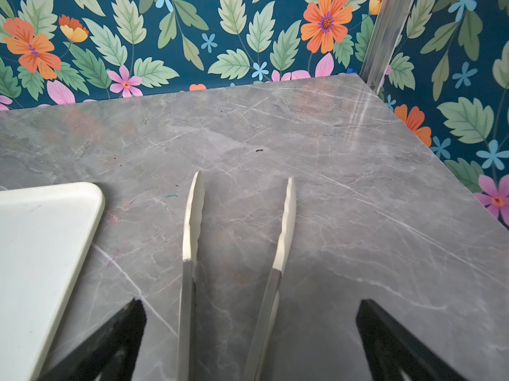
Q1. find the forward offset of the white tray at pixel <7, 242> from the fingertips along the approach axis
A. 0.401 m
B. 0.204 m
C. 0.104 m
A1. C

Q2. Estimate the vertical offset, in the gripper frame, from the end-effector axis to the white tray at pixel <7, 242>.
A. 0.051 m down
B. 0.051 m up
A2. A

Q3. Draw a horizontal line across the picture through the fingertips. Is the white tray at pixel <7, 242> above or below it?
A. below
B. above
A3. B

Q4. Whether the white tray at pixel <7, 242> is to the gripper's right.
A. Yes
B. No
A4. B

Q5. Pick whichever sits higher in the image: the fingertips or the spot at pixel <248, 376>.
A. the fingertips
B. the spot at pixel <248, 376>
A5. A

